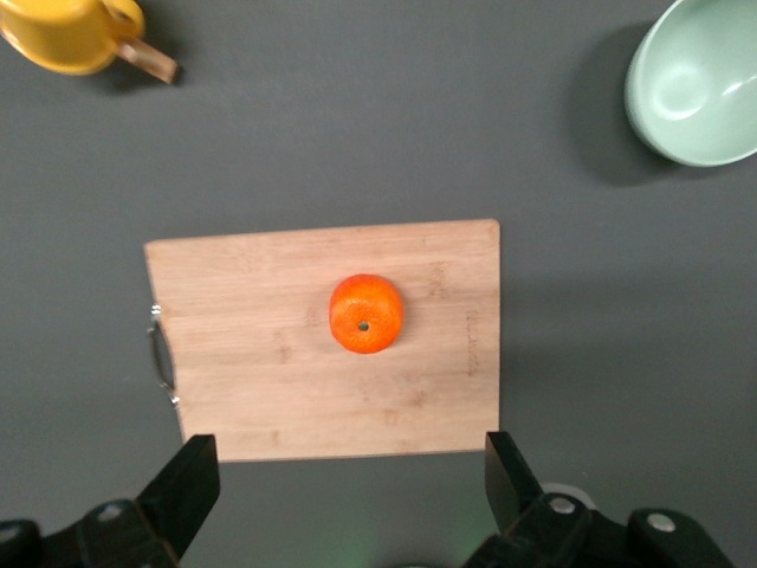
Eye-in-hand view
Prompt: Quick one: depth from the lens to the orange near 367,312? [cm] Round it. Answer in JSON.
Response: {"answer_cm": 39}

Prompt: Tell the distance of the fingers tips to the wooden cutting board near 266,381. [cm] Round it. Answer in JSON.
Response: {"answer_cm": 32}

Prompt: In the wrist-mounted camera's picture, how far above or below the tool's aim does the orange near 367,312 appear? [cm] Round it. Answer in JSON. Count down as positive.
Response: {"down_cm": -2}

